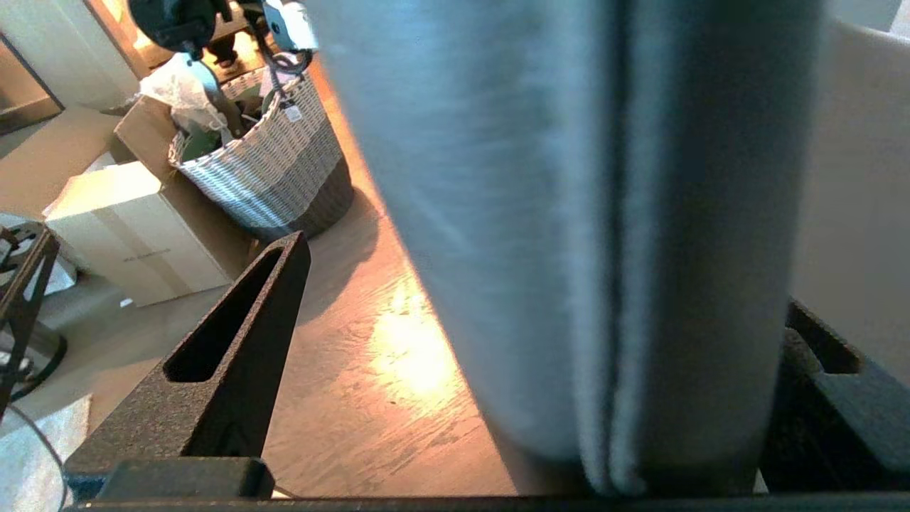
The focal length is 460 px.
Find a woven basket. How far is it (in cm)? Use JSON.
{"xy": [276, 178], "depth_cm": 108.5}
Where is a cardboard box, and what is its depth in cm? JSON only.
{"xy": [153, 237], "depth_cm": 106.5}
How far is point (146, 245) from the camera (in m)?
1.08
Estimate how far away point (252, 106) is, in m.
1.14
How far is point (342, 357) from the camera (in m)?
0.97
